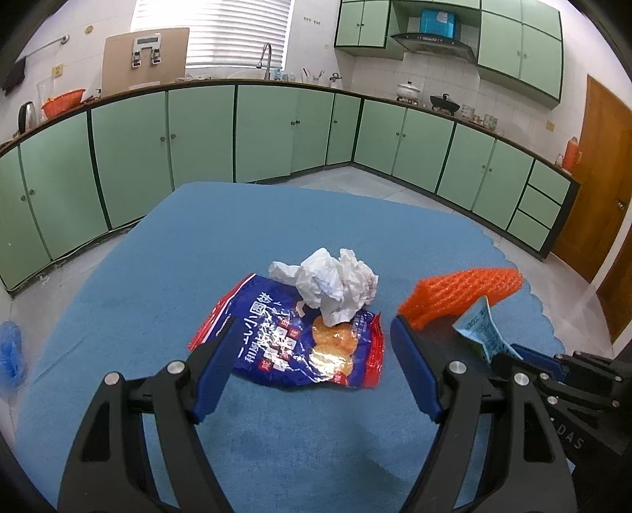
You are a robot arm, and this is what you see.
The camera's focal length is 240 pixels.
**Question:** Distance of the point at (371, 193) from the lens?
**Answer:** around 184.4cm

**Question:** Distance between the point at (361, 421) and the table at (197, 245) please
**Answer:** around 24.2cm

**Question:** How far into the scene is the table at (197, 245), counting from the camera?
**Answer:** around 25.6cm

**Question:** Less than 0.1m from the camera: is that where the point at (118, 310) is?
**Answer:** nope

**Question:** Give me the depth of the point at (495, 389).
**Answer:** around 6.0cm

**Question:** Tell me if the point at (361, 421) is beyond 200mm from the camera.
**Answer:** nope

